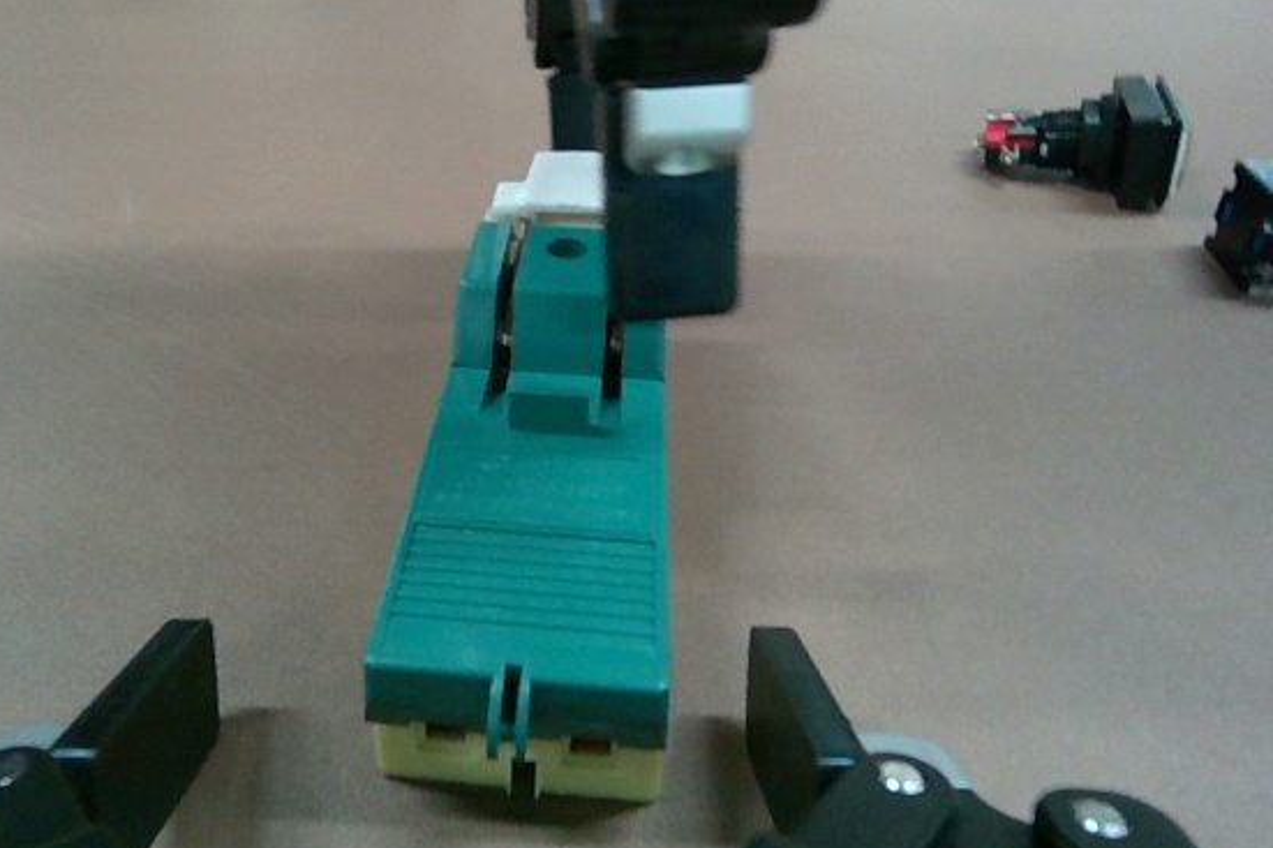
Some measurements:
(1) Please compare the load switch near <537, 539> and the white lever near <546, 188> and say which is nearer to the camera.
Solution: The load switch
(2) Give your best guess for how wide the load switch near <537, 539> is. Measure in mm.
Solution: Approx. 42 mm
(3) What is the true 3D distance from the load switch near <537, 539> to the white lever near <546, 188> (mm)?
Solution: Approx. 92 mm
